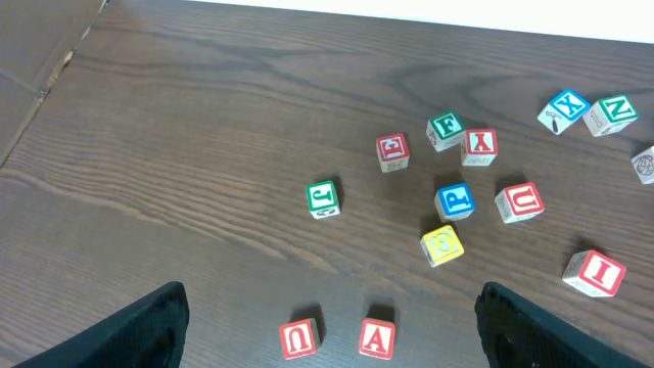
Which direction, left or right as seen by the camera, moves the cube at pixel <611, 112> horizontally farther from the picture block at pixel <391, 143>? Right.
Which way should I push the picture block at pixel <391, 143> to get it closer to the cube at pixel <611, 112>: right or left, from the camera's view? Right.
